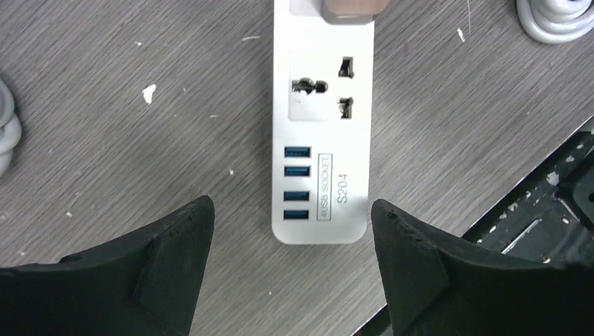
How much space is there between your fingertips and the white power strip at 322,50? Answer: 7.6 centimeters
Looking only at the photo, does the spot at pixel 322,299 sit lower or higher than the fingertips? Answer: lower
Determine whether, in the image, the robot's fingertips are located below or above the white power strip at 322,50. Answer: below
